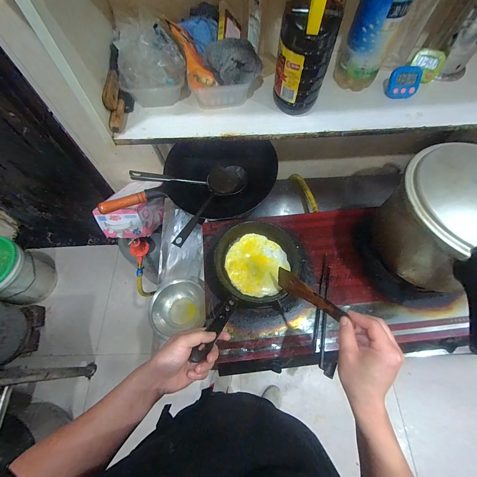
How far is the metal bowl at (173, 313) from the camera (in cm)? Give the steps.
Opposite edges: (171, 280), (170, 337)
Physical span ~ 15.5 cm
Span in pixels = sqrt((171 - 170)**2 + (337 - 280)**2) = 57 px
Focal length ~ 240 px
Depth = focal length * physical span / span in pixels = 240 * 15.5 / 57 = 65.3 cm
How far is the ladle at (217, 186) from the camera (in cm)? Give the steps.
Opposite edges: (172, 242), (246, 173)
Physical span ~ 31.5 cm
Span in pixels = sqrt((246 - 172)**2 + (242 - 173)**2) = 101 px
Depth = focal length * physical span / span in pixels = 240 * 31.5 / 101 = 74.9 cm
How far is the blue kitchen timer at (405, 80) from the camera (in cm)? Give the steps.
Opposite edges: (387, 82), (420, 82)
Physical span ~ 7.7 cm
Span in pixels = 420 - 387 = 33 px
Depth = focal length * physical span / span in pixels = 240 * 7.7 / 33 = 56.0 cm
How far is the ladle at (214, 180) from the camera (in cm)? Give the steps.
Opposite edges: (130, 178), (247, 178)
Physical span ~ 38.2 cm
Span in pixels = 247 - 130 = 117 px
Depth = focal length * physical span / span in pixels = 240 * 38.2 / 117 = 78.4 cm
